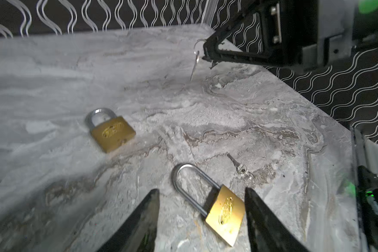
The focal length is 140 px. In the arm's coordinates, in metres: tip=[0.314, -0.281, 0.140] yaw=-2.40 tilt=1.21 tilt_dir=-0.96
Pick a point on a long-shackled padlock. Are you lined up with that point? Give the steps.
Long-shackled padlock: pixel (224, 213)
Where the gripper would land, going straight down: (167, 224)
Offset right in the image ≈ 0.073 m
Offset up in the image ≈ 0.012 m
Image right, in the arm's axes = (cos(yaw), sin(yaw)) = (cos(-2.40), sin(-2.40)) = (-0.737, -0.675)
Image up, in the arm's axes = (-sin(yaw), cos(yaw)) = (0.675, -0.737)
Move = offset right × image right + offset up × image up = 0.073 × (-0.737, -0.675) + 0.012 × (0.675, -0.737) = (-0.046, -0.058) m
Goal = tip + move = (0.314, -0.281) + (-0.046, -0.058) = (0.268, -0.339) m
Length of the move = √((-0.046)² + (-0.058)²) = 0.074 m
Lined up (within 0.02 m)? 0.074 ≥ 0.02, so no
